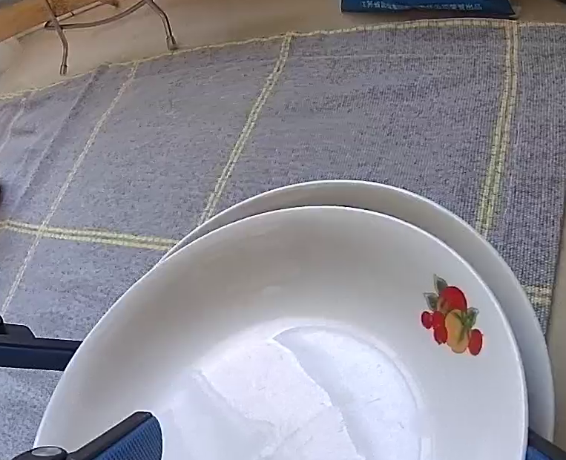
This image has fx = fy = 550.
Input: What's the camera's distance to the spot at pixel (396, 154)? Use centimeters.
Output: 26.1 cm
Input: What's the camera's distance to the spot at pixel (545, 206)? Use centimeters.
Output: 21.1 cm
Input: What's the camera's distance to the spot at pixel (362, 318)? Use centimeters.
Output: 16.1 cm
Input: What's the camera's distance to the spot at pixel (49, 277)? Use centimeters.
Output: 33.7 cm
Input: What's the camera's distance to the spot at pixel (130, 276)? Use centimeters.
Output: 30.0 cm
Input: What's the camera's distance to the spot at pixel (518, 76)? Use centimeters.
Output: 25.5 cm
Input: Length of the straight line joining the spot at pixel (130, 276) and the spot at pixel (518, 76)? Use centimeters.
Output: 23.2 cm
